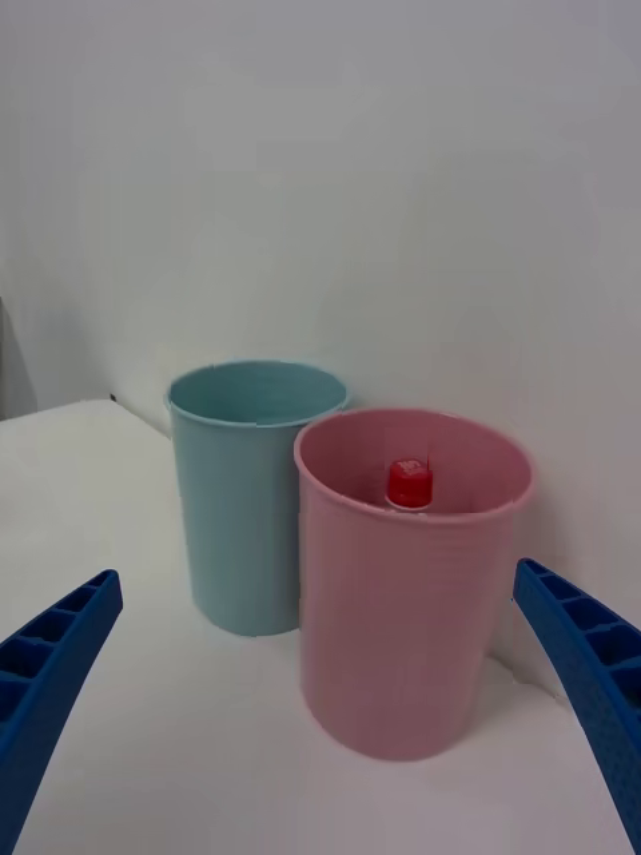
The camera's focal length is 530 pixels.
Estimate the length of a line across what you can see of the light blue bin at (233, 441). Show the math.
True size ≈ 25.7 cm
Opposite edges: (208, 617), (265, 360)
Apparent size = √((265 - 208)² + (617 - 360)²) = 263 px
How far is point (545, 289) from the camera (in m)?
0.36
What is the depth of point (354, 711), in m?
0.38
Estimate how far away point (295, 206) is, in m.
0.51
